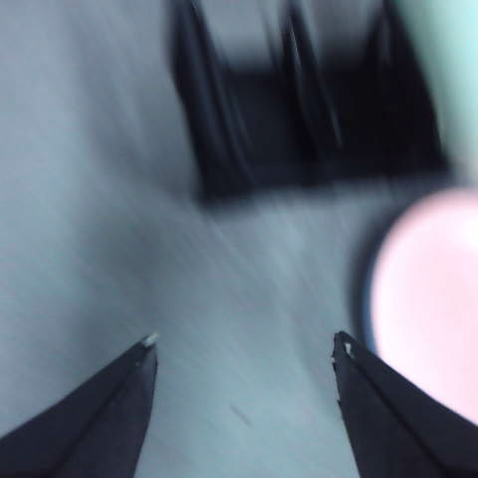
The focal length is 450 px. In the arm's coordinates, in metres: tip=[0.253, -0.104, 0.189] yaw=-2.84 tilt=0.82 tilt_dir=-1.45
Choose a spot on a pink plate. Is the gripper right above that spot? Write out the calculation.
Pink plate: at (463, 298)
Spot straight below the gripper: (195, 408)
Offset right in the image ≈ 0.195 m
Offset up in the image ≈ 0.080 m
Image right, in the arm's axes = (cos(yaw), sin(yaw)) = (cos(-2.84), sin(-2.84)) = (-0.955, -0.297)
Image up, in the arm's axes = (-sin(yaw), cos(yaw)) = (0.297, -0.955)
Move = offset right × image right + offset up × image up = 0.195 × (-0.955, -0.297) + 0.080 × (0.297, -0.955) = (-0.162, -0.134) m
Goal = tip + move = (0.253, -0.104) + (-0.162, -0.134) = (0.091, -0.238) m
Length of the move = √((-0.162)² + (-0.134)²) = 0.210 m
Lined up (within 0.02 m)? 0.210 ≥ 0.02, so no
